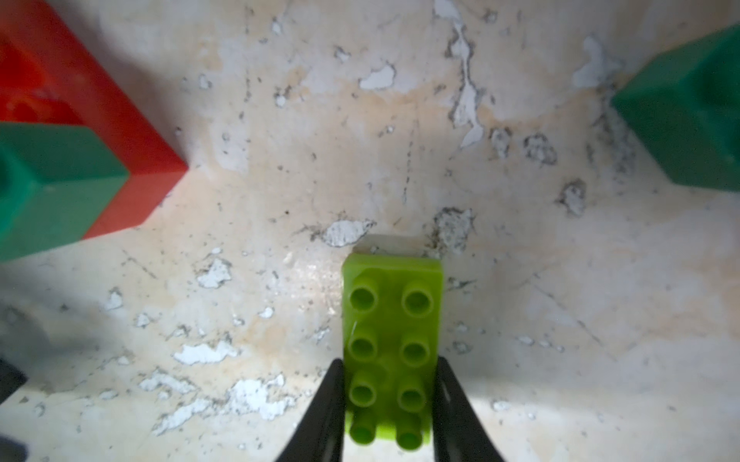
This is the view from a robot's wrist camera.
Prompt: please estimate depth for point (318, 207)
Use cm.
Response: 9 cm.

Prompt: In three-dimensional space, how far apart are point (318, 207) and the lime-green brick located at (394, 312)? Use cm.
Response: 4 cm.

Prompt: Give me the range from the camera to point (120, 166). Use cm.
Response: 7 cm.

Prompt: Please report the distance between the lens and the lime-green brick located at (394, 312). Use cm.
Response: 8 cm.

Prompt: distance camera point (644, 298)
Use cm.
Response: 8 cm.

Prompt: Range to point (453, 187)? Use cm.
Response: 8 cm.

